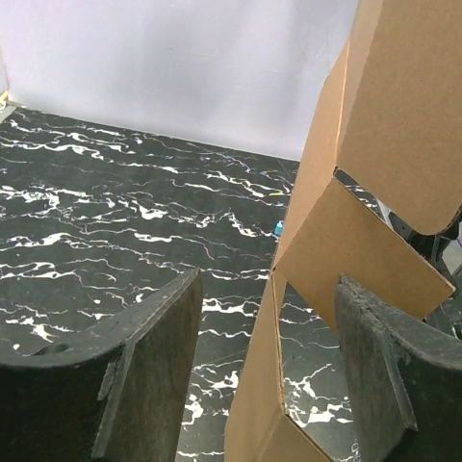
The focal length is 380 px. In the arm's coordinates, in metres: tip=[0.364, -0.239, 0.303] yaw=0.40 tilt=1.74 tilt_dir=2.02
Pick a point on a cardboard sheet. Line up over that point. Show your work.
Cardboard sheet: pixel (451, 66)
Where the gripper would land: below the image
Error right in the image ≈ 0.031 m
Error up in the image ≈ 0.006 m
Image right, in the arm's axes = (cos(yaw), sin(yaw)) = (cos(0.40), sin(0.40)) = (0.921, 0.389)
Image up, in the arm's axes = (-sin(yaw), cos(yaw)) = (-0.389, 0.921)
Move = error right × image right + error up × image up = 0.031 × (0.921, 0.389) + 0.006 × (-0.389, 0.921) = (0.026, 0.018) m
Goal = tip + move = (0.364, -0.239) + (0.026, 0.018) = (0.390, -0.221) m
Distance to move = √(0.026² + 0.018²) = 0.032 m
Lined up already (within 0.02 m)? 0.032 ≥ 0.02, so no
